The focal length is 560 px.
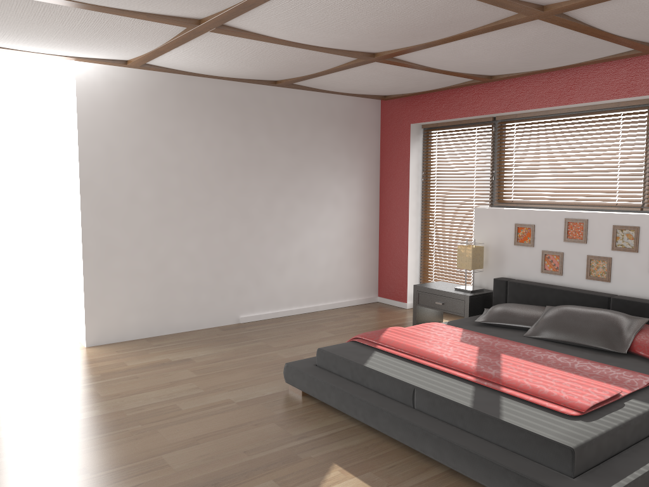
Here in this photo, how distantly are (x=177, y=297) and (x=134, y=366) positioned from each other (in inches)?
42.5

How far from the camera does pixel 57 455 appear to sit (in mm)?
2925

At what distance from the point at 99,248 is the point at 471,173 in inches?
146

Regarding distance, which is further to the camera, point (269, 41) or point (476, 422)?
point (269, 41)

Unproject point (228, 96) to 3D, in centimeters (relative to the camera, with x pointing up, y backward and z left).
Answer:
(143, -549, 94)

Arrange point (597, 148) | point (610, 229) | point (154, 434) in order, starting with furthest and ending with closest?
point (597, 148) → point (610, 229) → point (154, 434)

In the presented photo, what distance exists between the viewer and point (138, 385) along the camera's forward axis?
3964mm

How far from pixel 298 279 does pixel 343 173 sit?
133 cm

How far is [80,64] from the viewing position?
467cm

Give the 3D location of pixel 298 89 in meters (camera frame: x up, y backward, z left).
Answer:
(1.63, -5.96, 0.27)

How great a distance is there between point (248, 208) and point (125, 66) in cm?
179

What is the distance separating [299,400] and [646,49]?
3408 mm

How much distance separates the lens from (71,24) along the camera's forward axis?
330 cm

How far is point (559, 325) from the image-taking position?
13.1ft

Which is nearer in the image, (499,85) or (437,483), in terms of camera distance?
(437,483)

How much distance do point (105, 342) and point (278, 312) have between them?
5.87 feet

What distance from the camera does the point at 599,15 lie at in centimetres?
318

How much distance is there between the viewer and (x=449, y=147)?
20.0 ft

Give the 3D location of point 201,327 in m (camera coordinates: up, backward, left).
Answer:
(-0.83, -5.53, 1.21)

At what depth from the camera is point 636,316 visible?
3.88m

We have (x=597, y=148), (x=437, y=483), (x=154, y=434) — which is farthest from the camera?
(x=597, y=148)

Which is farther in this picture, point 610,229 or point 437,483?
point 610,229

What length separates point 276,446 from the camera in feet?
9.96
